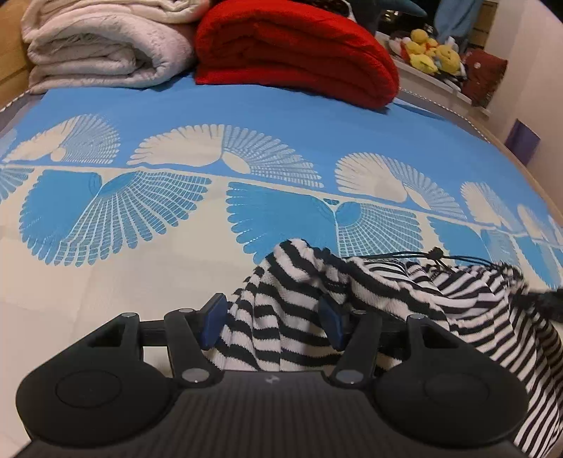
- the surface at column 163, row 296 to the bed at column 105, row 282 straight line: 6.0 centimeters
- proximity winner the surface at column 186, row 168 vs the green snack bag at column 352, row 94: no green snack bag in view
- the surface at column 160, row 56 distance from the surface at column 245, row 113: 27.3 centimeters
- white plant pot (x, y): not in this picture
- the cream blanket at column 98, row 53 depth estimate: 44.3 centimeters
